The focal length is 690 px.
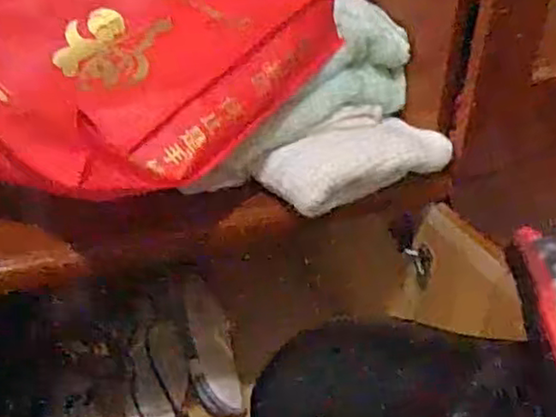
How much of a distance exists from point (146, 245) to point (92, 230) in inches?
3.20

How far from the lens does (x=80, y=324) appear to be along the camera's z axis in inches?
37.54

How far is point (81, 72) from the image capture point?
0.703 m

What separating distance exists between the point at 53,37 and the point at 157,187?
0.238 metres

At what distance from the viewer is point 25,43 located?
714mm

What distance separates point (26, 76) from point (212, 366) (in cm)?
50.4

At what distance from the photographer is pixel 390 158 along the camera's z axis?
0.742m

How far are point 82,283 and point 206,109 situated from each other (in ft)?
1.413

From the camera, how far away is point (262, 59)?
0.654 m

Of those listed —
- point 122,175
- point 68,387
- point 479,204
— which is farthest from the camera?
point 68,387

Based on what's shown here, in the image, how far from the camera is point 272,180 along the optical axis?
28.50 inches

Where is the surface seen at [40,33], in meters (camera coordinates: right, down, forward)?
(-0.255, -0.188, 0.728)

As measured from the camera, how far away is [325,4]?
717 millimetres

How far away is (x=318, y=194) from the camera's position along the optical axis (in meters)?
0.705

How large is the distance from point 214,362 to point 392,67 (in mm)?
493

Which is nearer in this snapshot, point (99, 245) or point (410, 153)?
point (410, 153)

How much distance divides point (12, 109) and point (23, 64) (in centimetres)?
7.0

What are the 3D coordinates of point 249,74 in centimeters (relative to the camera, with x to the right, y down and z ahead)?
(-2.7, -12.8, 64.6)

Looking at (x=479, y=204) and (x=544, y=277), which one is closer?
(x=544, y=277)

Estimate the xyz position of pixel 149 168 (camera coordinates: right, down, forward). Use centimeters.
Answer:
(-11.5, -3.6, 60.9)

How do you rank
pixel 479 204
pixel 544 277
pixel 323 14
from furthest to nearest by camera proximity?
1. pixel 479 204
2. pixel 323 14
3. pixel 544 277

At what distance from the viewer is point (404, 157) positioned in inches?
29.31

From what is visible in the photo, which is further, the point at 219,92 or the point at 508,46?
the point at 508,46
